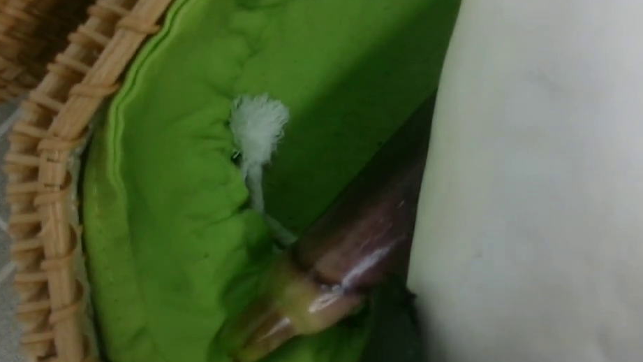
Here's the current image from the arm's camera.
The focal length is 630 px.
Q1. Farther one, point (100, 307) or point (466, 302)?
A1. point (100, 307)

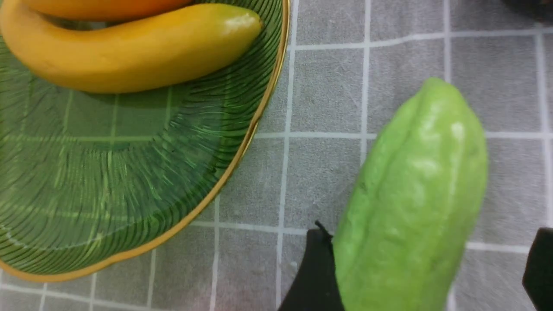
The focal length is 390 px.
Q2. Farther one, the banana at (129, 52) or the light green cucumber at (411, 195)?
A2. the banana

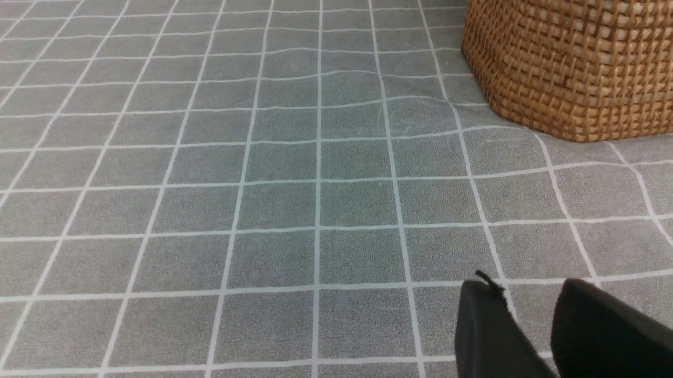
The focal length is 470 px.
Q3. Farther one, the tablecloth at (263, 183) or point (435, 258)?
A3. the tablecloth at (263, 183)

